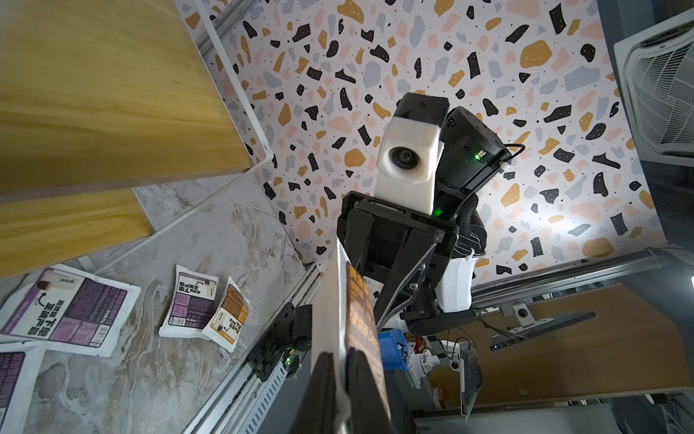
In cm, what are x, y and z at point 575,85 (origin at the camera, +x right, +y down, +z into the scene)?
(55.0, -31.1, 57.5)

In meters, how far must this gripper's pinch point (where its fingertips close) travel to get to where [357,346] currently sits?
0.008

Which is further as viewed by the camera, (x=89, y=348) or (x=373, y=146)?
(x=373, y=146)

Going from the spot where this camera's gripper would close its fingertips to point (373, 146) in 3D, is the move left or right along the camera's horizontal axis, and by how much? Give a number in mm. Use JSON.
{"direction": "right", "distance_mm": 91}

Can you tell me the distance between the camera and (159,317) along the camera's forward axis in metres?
0.422

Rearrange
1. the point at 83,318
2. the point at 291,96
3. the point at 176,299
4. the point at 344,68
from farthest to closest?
the point at 291,96 > the point at 344,68 > the point at 176,299 > the point at 83,318

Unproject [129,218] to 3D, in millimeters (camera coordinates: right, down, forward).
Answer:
(-252, -8, 288)

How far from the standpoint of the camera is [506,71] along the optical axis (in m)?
0.598

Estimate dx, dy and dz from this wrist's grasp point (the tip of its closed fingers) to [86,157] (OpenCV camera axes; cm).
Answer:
(-13.4, -8.4, 3.2)

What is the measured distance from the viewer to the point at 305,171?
2.629 feet

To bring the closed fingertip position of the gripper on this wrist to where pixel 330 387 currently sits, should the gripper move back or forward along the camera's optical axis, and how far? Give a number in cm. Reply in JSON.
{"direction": "back", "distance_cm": 2.3}

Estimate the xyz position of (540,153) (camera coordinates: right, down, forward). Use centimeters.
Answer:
(51.2, -17.5, 62.8)

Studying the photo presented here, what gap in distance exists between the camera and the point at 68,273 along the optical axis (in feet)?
1.097

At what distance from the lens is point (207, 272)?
52.5cm

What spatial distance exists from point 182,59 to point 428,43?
2.023 ft

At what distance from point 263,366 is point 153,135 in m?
0.525

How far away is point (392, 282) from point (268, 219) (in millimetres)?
635

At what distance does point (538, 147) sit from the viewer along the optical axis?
62.6 cm

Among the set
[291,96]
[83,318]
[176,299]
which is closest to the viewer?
[83,318]

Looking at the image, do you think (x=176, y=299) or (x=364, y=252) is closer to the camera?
(x=364, y=252)

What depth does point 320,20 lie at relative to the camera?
65.4cm

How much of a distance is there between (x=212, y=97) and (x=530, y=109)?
72.2 cm

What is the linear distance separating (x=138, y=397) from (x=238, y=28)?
848 millimetres

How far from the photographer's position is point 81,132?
13.0 centimetres

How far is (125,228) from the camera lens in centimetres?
28.1

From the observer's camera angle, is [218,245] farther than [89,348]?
Yes

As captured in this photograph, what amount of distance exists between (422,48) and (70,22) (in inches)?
26.69
